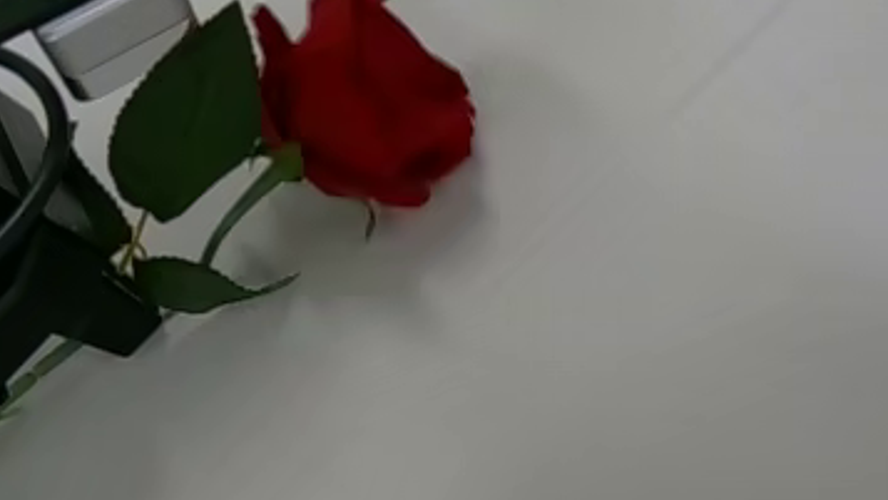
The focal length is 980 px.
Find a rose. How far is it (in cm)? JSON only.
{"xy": [359, 100], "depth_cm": 31.7}
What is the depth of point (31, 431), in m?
0.342
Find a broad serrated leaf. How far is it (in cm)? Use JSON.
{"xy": [200, 110], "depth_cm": 30.1}
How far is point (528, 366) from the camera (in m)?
0.298
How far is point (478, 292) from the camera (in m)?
0.320
